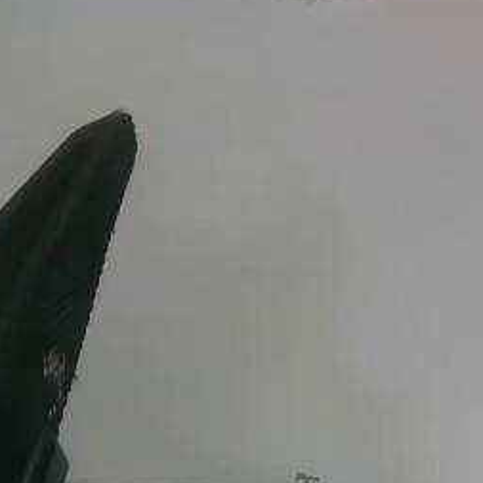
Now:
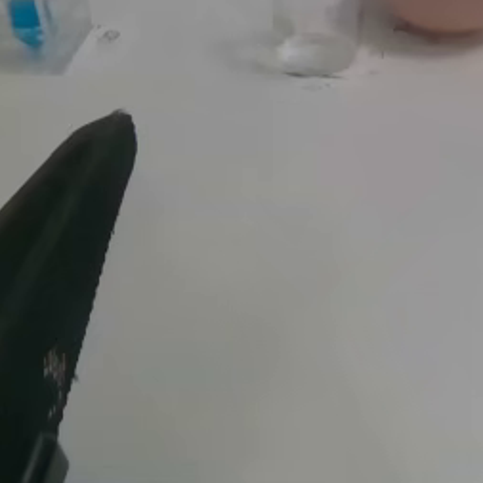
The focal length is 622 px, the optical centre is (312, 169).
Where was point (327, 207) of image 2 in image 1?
[318, 121]
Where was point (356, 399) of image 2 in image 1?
[342, 322]
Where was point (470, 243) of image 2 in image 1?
[471, 168]
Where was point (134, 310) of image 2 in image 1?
hidden
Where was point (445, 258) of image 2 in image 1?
[444, 182]
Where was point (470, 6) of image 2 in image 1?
out of view
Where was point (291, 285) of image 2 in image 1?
[275, 199]
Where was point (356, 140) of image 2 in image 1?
[351, 56]
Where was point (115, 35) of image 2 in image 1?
out of view
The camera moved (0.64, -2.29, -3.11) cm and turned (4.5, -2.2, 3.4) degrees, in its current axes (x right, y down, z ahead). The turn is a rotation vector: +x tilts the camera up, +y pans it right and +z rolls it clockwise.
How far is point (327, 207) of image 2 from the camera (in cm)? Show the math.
In image 1: (318, 121)
Lens distortion: small
Without the rotation = (318, 121) rotated by (-4.5, 2.2, -3.4) degrees = (340, 169)
Shift in y = 169 - 207 = -38 px
Pixels from centre = 169 - 169 = 0 px
Depth = (focal length * move down - pixels from centre * move ahead) / shift = (622 * (-2.29) - 0 * (-3.11)) / (-38) = (-1424.38 - 0) / (-38) = -1424.38 / (-38) = 37.5 cm
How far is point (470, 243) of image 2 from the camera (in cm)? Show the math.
In image 1: (471, 168)
Lens distortion: small
Without the rotation = (471, 168) rotated by (-4.5, 2.2, -3.4) degrees = (498, 207)
Shift in y = 207 - 243 = -36 px
Pixels from centre = 207 - 169 = 38 px
Depth = (focal length * move down - pixels from centre * move ahead) / shift = (622 * (-2.29) - 38 * (-3.11)) / (-36) = (-1424.38 - (-118.18)) / (-36) = -1306.2 / (-36) = 36.3 cm
